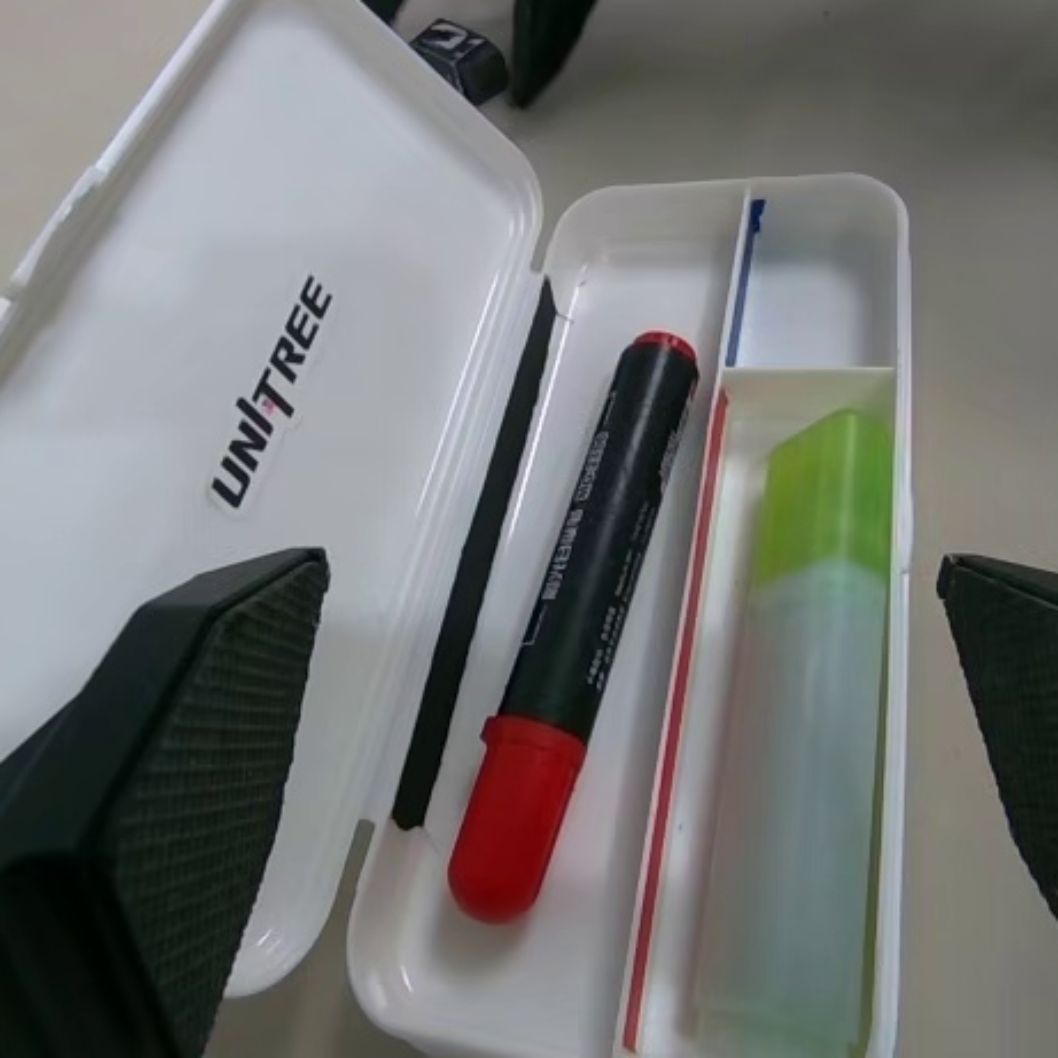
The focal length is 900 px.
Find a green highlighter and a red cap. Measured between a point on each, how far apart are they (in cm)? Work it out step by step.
Green highlighter: at (786, 926), depth ~ 12.2 cm
Red cap: at (529, 769), depth ~ 14.1 cm
Gap across the image ~ 4.0 cm
Depth gap = 14.1 - 12.2 = 1.9 cm
Total distance = sqrt(gap across the image**2 + depth gap**2) = sqrt(4.0**2 + 1.9**2) = 4.4 cm
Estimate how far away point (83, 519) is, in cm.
12.1
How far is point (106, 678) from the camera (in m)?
0.07
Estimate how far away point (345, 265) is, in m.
0.17
